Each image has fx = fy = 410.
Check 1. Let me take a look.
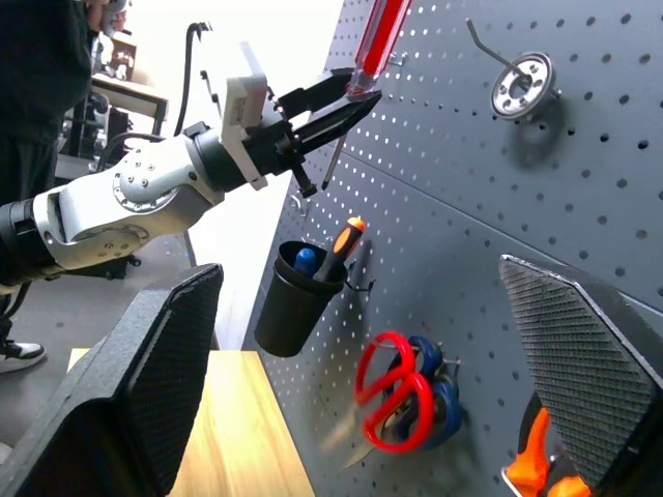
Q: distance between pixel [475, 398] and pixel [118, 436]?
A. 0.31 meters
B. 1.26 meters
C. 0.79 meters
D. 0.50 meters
A
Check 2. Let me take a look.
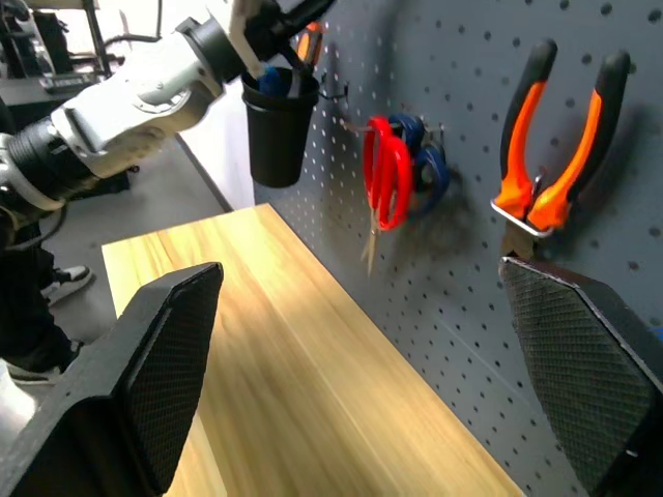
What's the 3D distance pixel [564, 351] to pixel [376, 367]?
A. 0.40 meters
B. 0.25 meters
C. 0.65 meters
A
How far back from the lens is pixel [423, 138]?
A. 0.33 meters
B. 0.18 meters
A
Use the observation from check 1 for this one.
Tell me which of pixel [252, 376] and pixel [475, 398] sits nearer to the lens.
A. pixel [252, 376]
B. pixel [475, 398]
B
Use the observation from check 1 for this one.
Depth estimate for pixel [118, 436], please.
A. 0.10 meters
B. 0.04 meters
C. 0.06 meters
C
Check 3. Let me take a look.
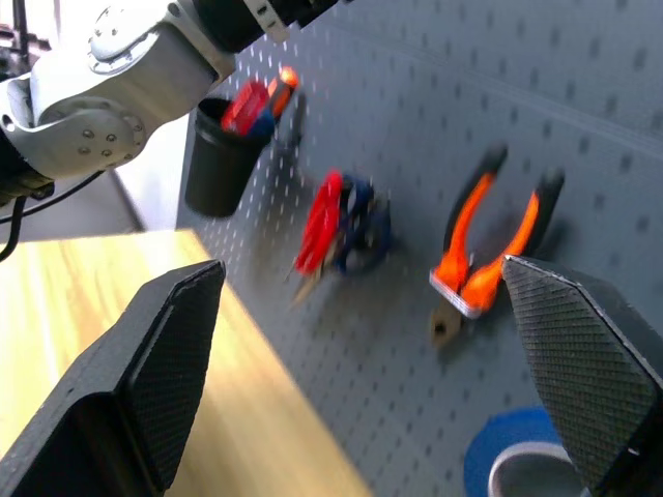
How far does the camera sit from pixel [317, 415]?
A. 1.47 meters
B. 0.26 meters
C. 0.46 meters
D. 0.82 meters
C
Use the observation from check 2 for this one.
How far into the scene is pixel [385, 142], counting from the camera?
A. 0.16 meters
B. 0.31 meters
B
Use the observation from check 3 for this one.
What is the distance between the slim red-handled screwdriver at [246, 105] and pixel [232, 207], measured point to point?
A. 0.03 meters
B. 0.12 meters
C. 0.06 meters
B
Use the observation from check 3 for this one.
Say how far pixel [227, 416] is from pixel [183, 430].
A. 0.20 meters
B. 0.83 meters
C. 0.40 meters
C
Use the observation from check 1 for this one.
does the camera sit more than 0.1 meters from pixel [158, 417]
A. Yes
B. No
B
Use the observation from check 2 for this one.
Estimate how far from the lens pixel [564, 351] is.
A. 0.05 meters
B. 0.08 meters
B
